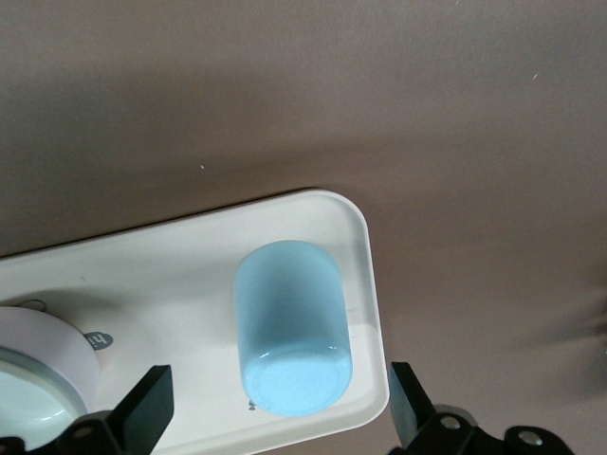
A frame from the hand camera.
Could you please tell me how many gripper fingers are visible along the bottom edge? Two gripper fingers are visible.
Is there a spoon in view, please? No, there isn't.
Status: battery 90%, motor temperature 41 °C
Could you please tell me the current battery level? The battery level is 90%.
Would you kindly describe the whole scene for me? A white tray with rounded corners rests on a plain brownish surface, holding a light blue cylindrical object. A pale rounded item is partly visible at the left edge, and black gripper fingers reach in from the bottom.
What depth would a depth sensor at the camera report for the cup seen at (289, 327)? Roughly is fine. 178 millimeters
